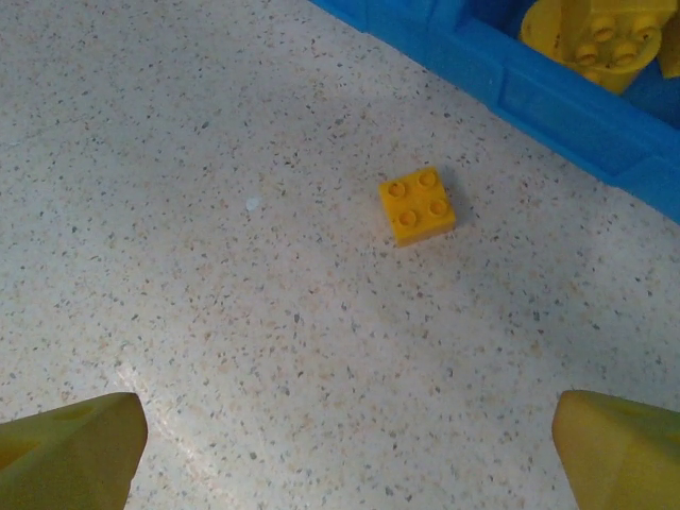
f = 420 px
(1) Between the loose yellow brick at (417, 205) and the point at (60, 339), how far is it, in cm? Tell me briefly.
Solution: Somewhere around 22.1 centimetres.
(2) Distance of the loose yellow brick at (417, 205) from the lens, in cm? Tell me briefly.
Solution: Roughly 21.0 centimetres from the viewpoint.
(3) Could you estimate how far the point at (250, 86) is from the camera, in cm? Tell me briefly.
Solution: Looks like 26.3 centimetres.
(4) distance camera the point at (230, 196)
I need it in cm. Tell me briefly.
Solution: About 24.8 centimetres from the camera.
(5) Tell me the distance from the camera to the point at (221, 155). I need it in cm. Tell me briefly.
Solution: I'd say 25.5 centimetres.
